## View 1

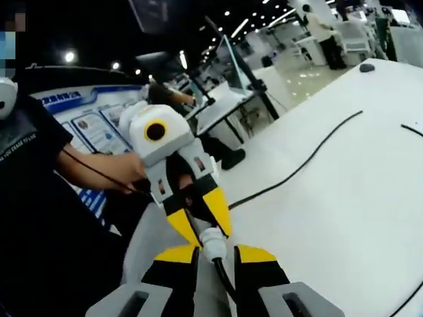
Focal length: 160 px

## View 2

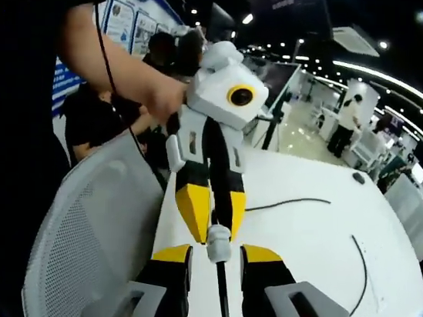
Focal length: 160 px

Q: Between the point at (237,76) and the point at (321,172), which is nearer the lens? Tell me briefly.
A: Going with the point at (237,76).
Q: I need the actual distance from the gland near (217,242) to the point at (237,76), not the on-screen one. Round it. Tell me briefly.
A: About 14 cm, straight-line.
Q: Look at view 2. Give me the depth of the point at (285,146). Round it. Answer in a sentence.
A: I'd estimate 260 cm.
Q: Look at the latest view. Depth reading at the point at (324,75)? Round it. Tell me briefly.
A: 414 cm, roughly.
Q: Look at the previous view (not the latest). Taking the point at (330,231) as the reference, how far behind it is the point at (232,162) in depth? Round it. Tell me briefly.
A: Looks like 35 cm.
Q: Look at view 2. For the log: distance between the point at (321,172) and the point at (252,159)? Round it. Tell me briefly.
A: approx 34 cm
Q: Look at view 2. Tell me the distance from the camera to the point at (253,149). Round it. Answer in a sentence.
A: The depth is 65 cm.
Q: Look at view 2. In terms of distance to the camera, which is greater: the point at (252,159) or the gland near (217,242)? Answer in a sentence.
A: The point at (252,159) is deeper.
